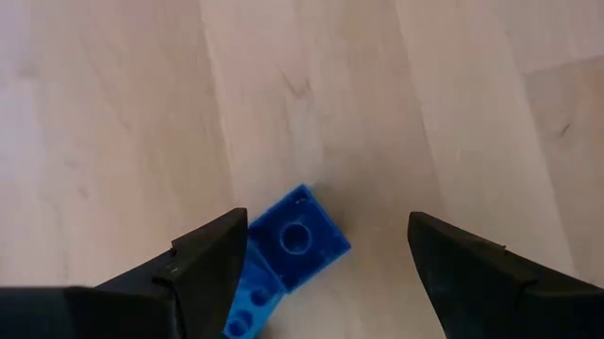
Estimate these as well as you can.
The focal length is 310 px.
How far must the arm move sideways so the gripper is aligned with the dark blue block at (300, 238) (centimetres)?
1.2 cm to the left.
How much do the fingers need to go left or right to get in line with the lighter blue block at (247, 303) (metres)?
0.033 m to the left.
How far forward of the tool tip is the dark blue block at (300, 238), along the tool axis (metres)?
0.010 m.
